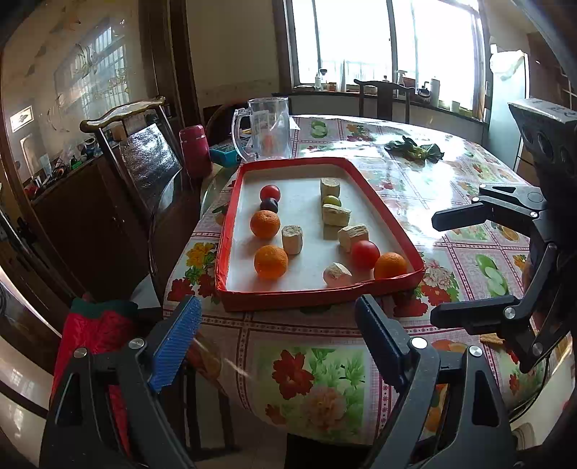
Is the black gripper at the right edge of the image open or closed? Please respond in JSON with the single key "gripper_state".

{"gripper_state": "open"}

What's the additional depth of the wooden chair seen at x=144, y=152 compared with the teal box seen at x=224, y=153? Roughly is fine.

approx. 13 centimetres

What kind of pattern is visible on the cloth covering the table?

A floral pattern

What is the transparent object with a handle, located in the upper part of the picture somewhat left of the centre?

A clear pitcher

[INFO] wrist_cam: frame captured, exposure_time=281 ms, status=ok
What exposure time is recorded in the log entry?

281 ms

